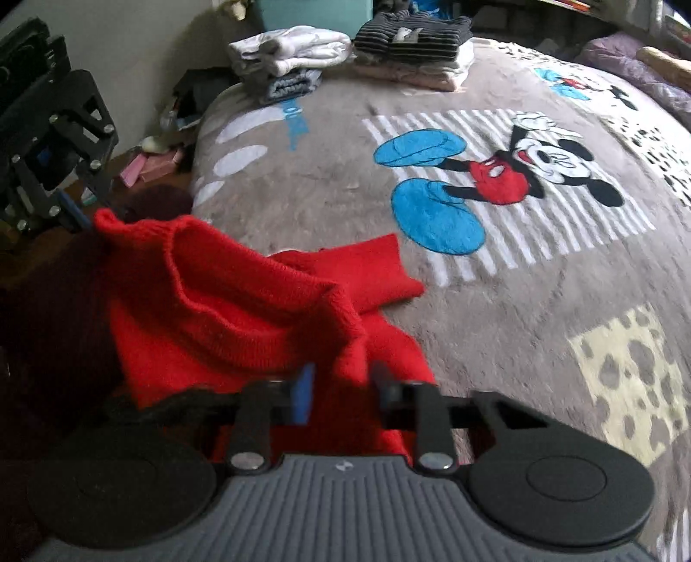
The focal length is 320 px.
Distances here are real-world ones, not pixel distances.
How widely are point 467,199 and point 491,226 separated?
0.153 ft

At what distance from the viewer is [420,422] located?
0.071 metres

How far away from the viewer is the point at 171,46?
1221 millimetres

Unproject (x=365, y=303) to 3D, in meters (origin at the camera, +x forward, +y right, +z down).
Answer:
(0.250, 0.018, 0.009)

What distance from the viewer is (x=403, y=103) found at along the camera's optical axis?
47.6 cm

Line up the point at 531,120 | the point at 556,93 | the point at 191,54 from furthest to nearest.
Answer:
the point at 191,54 > the point at 556,93 > the point at 531,120

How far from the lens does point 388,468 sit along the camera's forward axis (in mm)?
55

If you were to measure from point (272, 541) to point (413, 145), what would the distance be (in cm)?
44.8

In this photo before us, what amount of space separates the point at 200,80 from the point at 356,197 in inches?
55.39

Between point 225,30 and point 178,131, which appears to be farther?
point 178,131

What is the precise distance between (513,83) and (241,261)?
70.7cm

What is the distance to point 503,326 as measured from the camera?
249mm

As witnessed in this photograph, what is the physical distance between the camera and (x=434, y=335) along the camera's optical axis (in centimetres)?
25.5

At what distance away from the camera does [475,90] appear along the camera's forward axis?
50.0 centimetres

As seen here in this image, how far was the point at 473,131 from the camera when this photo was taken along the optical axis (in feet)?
1.358

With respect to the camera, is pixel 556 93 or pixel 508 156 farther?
pixel 556 93

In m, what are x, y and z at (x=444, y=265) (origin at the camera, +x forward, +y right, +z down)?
(0.293, 0.096, -0.024)

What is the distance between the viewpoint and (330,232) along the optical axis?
13.07 inches

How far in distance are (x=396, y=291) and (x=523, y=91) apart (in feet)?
1.915

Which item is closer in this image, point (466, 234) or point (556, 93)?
point (466, 234)

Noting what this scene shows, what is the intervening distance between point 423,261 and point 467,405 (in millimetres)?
230

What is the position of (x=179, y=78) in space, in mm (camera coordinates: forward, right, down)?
(1404, -955, -1243)

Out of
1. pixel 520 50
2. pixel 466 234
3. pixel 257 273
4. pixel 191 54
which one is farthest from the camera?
pixel 191 54
